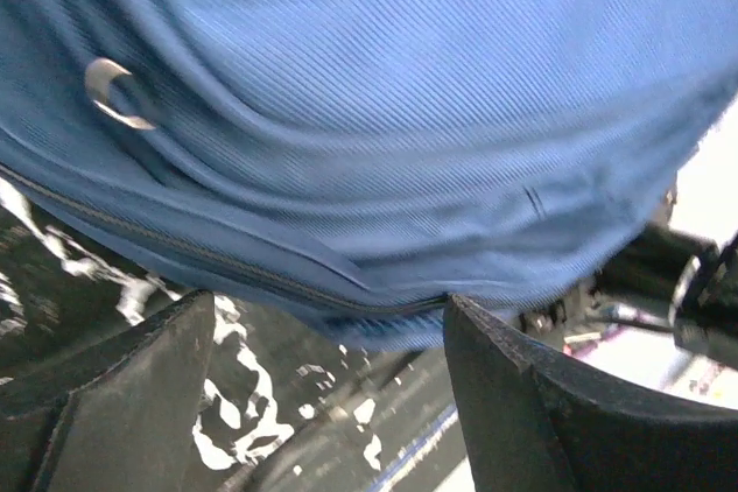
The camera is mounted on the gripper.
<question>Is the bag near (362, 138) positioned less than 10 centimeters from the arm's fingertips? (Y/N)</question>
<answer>Y.</answer>
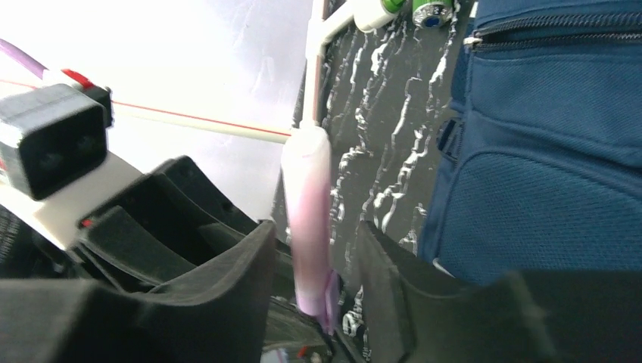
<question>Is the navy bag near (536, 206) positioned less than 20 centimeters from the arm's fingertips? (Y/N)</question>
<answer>Y.</answer>
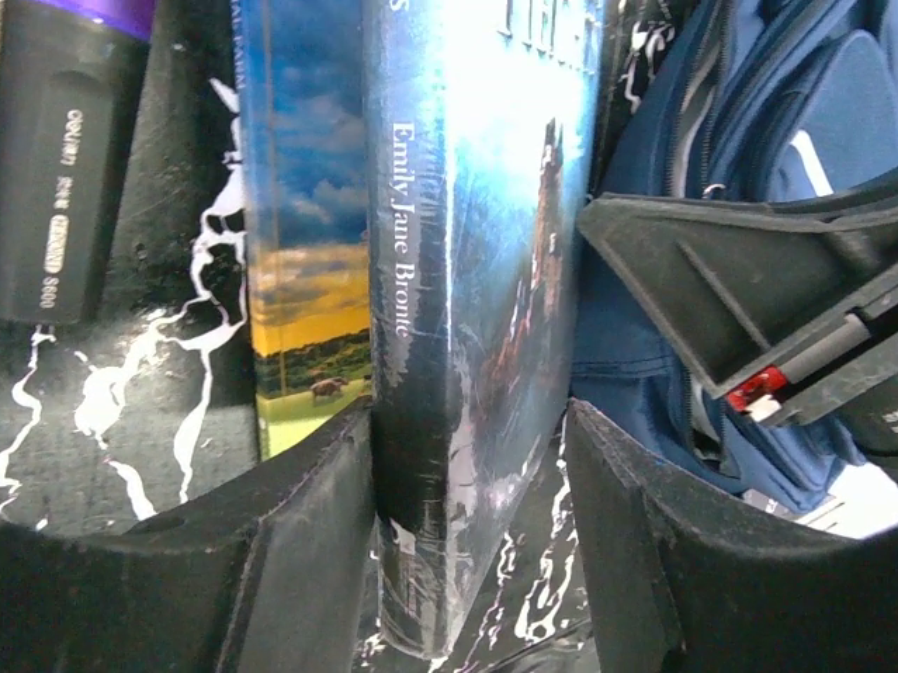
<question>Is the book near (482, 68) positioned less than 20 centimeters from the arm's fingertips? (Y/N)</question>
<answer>Y.</answer>
